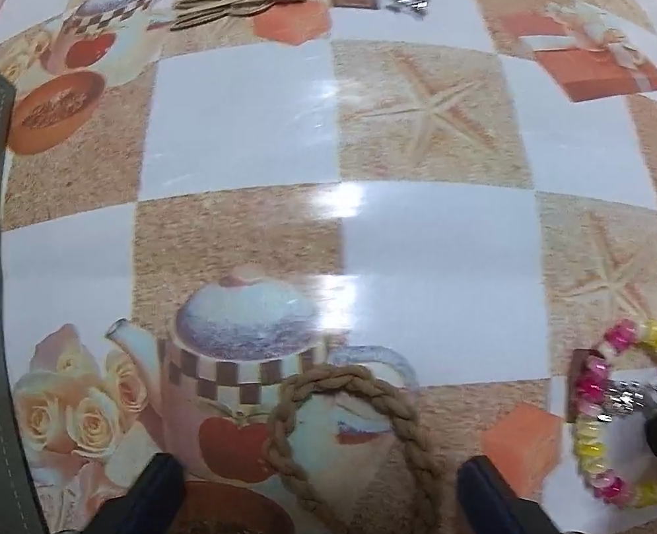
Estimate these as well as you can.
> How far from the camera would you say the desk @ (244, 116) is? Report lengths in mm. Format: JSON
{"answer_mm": 132}
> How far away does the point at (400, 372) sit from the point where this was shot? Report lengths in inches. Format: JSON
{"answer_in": 4.4}
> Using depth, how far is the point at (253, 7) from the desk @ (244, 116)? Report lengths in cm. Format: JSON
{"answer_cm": 6.0}
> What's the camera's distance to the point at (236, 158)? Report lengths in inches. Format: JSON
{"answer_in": 5.1}
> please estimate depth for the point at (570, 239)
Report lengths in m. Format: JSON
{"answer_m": 0.124}
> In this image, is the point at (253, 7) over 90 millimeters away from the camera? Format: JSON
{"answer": true}
